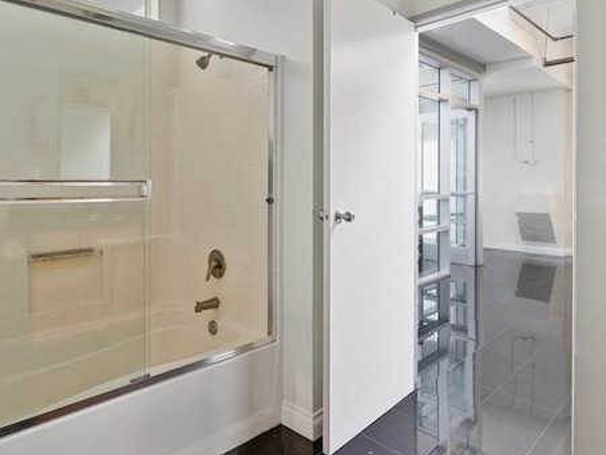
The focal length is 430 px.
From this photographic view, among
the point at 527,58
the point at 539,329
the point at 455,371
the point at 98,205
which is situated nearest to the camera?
the point at 98,205

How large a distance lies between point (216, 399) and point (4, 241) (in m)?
1.22

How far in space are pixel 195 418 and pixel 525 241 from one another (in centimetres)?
704

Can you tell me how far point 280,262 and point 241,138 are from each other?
2.37ft

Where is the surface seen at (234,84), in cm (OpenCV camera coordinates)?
(-38, -79, 231)

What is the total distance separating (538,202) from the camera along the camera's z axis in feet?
23.1

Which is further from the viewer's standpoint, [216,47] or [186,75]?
[186,75]

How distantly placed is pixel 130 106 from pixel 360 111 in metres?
1.30

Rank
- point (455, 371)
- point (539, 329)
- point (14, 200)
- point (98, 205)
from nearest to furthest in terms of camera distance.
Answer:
point (14, 200)
point (98, 205)
point (455, 371)
point (539, 329)

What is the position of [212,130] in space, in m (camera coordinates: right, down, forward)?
(-0.54, -0.58, 2.50)

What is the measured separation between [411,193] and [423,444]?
1.26 meters

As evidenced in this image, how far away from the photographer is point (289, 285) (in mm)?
2141

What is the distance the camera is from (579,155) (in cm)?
161

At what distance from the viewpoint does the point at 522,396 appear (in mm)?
2497

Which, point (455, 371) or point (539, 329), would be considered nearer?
point (455, 371)

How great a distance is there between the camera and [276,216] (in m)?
2.16

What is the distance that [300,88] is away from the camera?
6.61ft

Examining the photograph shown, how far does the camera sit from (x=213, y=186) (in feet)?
8.17

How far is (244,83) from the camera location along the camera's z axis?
7.40 ft

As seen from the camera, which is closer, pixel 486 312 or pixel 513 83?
pixel 486 312

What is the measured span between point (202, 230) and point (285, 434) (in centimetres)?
118

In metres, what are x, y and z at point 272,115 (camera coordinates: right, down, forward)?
(-0.16, -0.56, 2.10)

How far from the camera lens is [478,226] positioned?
5.94 meters
